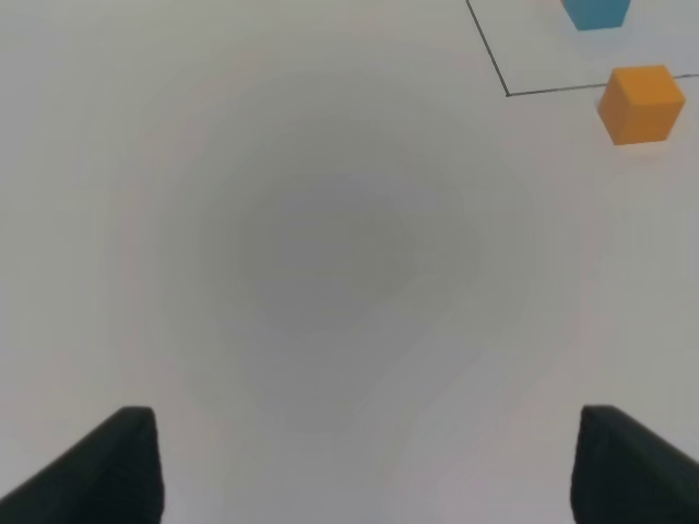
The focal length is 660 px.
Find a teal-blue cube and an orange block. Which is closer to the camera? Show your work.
Teal-blue cube: at (603, 21), depth ≈ 57.0 cm
Orange block: at (641, 104), depth ≈ 46.6 cm
Comparison: 46.6 < 57.0
Closer: orange block
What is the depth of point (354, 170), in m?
0.480
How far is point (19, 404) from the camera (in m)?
0.379
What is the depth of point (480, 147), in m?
0.490
